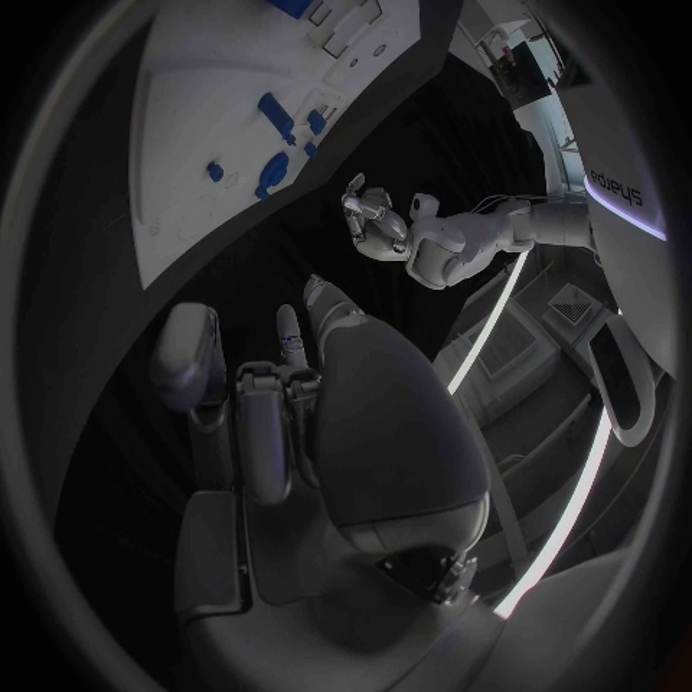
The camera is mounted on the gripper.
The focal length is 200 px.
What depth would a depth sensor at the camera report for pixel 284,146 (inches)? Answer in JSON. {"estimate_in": 9.5}
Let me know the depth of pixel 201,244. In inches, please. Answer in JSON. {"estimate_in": 10.0}
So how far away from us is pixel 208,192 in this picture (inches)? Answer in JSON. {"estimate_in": 6.6}
